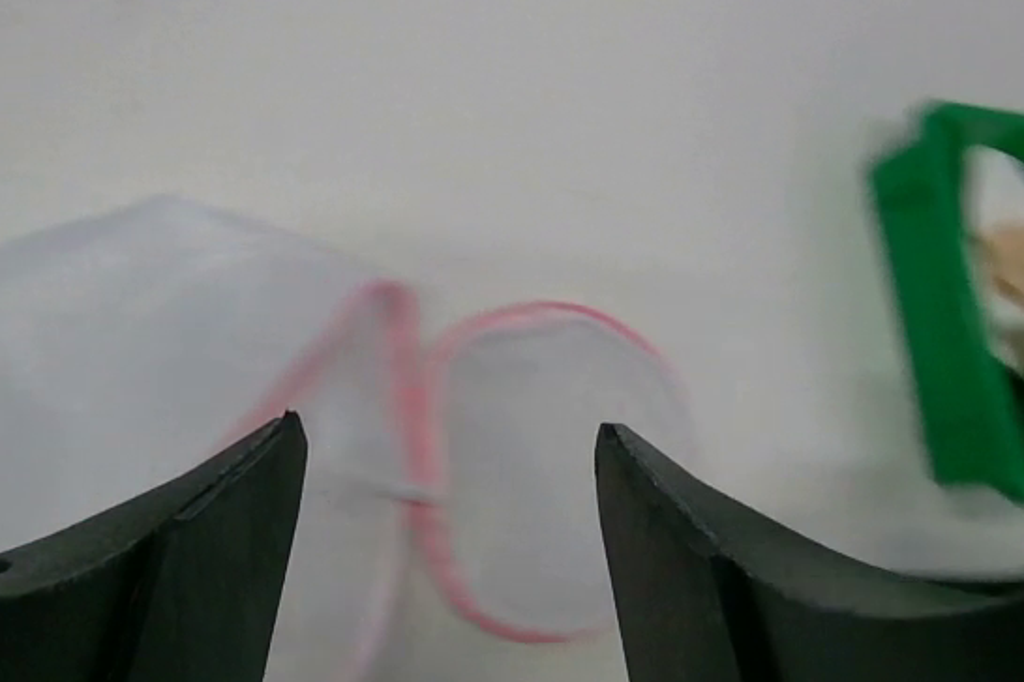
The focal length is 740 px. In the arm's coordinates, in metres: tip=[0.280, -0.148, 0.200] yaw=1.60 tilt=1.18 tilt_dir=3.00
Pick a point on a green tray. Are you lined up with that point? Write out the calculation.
Green tray: pixel (987, 431)
Going straight down, the gripper lands at: (299, 492)
Error right in the image ≈ 0.373 m
Error up in the image ≈ 0.043 m
Image right, in the arm's axes = (cos(yaw), sin(yaw)) = (cos(1.60), sin(1.60)) = (-0.029, 1.000)
Image up, in the arm's axes = (-sin(yaw), cos(yaw)) = (-1.000, -0.029)
Move = error right * image right + error up * image up = 0.373 * (-0.029, 1.000) + 0.043 * (-1.000, -0.029) = (-0.054, 0.372) m
New position = tip + move = (0.280, -0.148) + (-0.054, 0.372) = (0.226, 0.224) m
Length of the move = sqrt((-0.054)^2 + 0.372^2) = 0.376 m
Lined up (within 0.02 m)? 0.376 >= 0.02, so no
